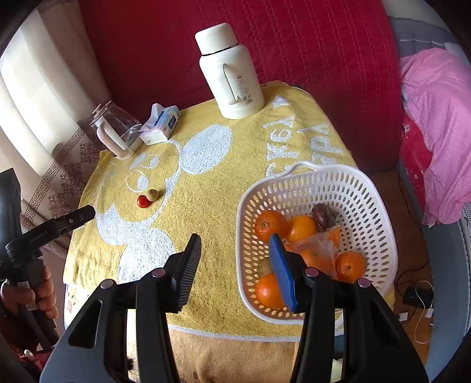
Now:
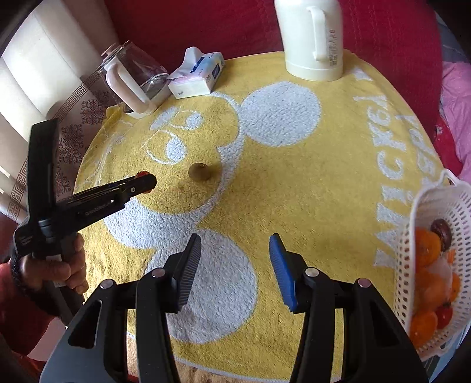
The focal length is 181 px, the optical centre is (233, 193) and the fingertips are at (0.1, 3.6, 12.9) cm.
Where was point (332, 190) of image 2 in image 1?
[225, 197]
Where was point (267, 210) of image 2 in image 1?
[184, 213]
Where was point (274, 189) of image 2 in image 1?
[190, 201]
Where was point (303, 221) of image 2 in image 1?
[203, 218]
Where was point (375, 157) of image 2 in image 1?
[265, 169]
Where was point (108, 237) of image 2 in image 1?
[101, 241]
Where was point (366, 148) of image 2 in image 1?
[259, 163]
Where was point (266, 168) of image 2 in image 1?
[188, 189]
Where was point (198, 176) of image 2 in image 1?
[152, 198]
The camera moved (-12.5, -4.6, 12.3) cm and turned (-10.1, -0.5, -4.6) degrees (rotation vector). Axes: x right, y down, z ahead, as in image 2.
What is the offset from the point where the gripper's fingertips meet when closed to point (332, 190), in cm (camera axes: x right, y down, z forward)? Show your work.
In image 1: (225, 197)
Lens distortion: too large to triangulate
Depth ≈ 18.8 cm
Right of the camera ≈ 11.5 cm
Down from the camera ≈ -0.4 cm
From the fingertips = (right, down, depth) - fingertips = (11.5, -0.4, 18.8) - (0.1, 3.6, 12.9) = (11.4, -4.0, 5.9) cm
Between the fingers? no
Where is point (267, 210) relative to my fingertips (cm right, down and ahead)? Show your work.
In image 1: (184, 213)
Lens distortion: small
With the camera's turn undone = (184, 213) rotated by (10.1, 0.5, 4.6) degrees = (186, 177)
Shift in x = 186 - 267 = -81 px
Pixels from centre = 186 - 233 = -47 px
Depth = (focal length · move right - pixels from centre · move ahead) / shift = (181 · (-12.5) - (-47) · 12.3) / (-81) = (-2262.5 - (-578.1)) / (-81) = -1684.4 / (-81) = 20.8 cm
Right of the camera = (x - centre x) · depth / focal length = (267 - 233) · 20.8 / 181 = 3.9 cm
Down from the camera = (y - centre y) · depth / focal length = (210 - 193) · 20.8 / 181 = 2.0 cm
From the fingertips = (right, down, depth) - fingertips = (3.9, 2.0, 20.8) - (0.1, 3.6, 12.9) = (3.8, -1.6, 7.9) cm
Between the fingers? no
